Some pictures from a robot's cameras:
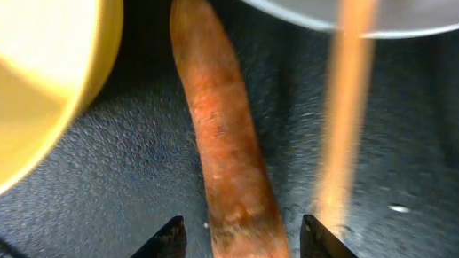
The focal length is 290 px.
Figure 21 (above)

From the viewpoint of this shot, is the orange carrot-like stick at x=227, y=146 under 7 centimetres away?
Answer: no
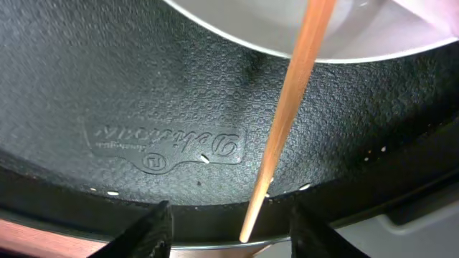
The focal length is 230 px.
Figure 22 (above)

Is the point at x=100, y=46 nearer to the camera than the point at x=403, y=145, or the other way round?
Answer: point at x=100, y=46
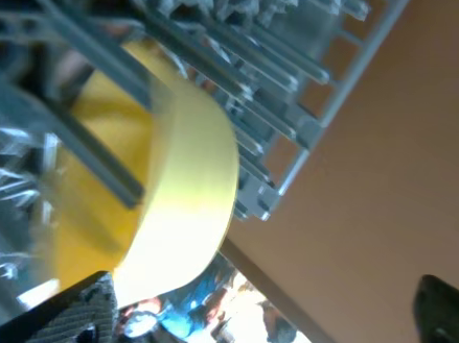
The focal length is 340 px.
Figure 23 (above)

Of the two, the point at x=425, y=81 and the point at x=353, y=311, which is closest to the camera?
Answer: point at x=425, y=81
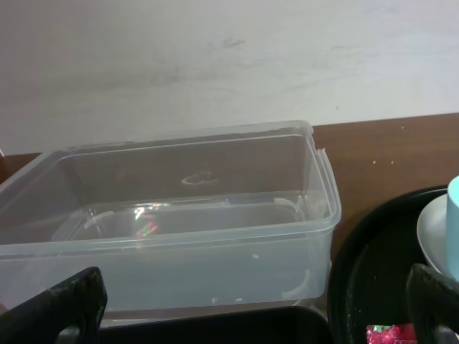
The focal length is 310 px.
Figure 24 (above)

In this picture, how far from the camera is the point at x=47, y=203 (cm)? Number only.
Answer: 38.4
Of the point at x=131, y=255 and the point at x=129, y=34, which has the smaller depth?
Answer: point at x=131, y=255
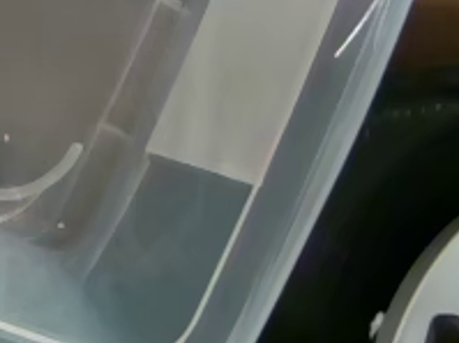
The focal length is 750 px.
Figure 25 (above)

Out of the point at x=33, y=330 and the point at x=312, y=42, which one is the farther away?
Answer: point at x=312, y=42
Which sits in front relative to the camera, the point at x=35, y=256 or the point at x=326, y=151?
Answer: point at x=326, y=151
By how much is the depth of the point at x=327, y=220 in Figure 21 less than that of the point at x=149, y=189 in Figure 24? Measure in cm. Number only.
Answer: 30.4
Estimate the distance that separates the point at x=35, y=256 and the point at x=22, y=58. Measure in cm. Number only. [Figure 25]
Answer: 6.3
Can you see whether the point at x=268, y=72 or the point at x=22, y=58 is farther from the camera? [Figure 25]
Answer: point at x=22, y=58
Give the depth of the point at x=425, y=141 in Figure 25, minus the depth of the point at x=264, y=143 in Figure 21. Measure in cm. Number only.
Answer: 18.3
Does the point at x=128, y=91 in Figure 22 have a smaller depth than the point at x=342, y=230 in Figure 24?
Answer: yes
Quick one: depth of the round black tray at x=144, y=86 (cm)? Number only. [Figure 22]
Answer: 10.9
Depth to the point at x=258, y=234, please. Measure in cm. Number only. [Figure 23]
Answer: 60.0
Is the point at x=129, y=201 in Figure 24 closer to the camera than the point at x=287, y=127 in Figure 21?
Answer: no
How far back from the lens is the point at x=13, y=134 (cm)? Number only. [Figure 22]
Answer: 12.4
